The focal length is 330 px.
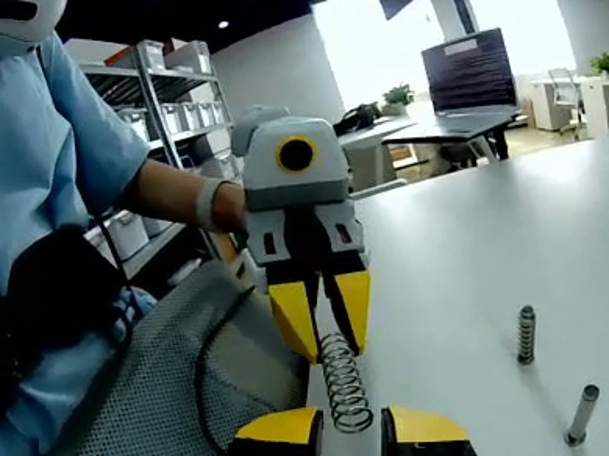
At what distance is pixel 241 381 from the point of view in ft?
0.982

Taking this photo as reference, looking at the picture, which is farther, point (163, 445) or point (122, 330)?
point (122, 330)

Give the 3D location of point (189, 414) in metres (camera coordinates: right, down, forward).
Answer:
(-0.101, 0.152, 0.234)

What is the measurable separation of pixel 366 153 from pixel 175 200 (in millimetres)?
2226

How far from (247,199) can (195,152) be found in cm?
348.2

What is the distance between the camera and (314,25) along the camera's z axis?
387.3 cm

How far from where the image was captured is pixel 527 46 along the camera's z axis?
3212 millimetres

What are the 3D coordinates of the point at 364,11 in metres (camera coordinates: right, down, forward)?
(0.702, -2.898, 3.680)

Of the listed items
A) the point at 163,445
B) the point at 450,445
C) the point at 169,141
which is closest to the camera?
the point at 450,445

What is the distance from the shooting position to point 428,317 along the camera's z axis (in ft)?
1.102

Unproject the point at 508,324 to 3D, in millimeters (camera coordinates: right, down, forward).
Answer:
(202, 94, 275)

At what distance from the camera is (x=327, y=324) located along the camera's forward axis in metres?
0.398

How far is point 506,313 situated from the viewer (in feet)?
0.950

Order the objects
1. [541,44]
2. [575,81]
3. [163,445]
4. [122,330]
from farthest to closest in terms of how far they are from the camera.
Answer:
[541,44] > [575,81] > [122,330] > [163,445]

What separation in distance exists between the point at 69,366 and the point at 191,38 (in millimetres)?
4915

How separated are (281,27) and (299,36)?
0.948ft

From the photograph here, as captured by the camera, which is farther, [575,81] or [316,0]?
[316,0]

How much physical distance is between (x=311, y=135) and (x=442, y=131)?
698 millimetres

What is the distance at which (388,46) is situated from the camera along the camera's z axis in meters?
3.782

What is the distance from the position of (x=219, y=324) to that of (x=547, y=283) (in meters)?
0.367

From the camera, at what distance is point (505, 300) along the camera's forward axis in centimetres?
30.7

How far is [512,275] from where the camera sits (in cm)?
33.7

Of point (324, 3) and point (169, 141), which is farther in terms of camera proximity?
point (324, 3)
